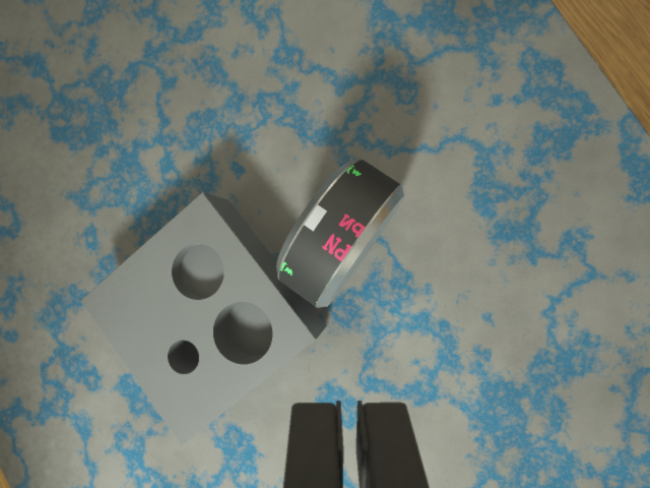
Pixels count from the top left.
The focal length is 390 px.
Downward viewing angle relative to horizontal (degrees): 81
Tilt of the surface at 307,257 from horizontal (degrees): 25
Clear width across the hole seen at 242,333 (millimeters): 38
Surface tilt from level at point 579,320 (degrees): 0
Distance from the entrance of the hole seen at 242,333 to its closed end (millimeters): 20
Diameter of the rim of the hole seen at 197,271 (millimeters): 35
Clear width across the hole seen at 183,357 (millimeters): 21
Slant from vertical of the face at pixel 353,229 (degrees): 80
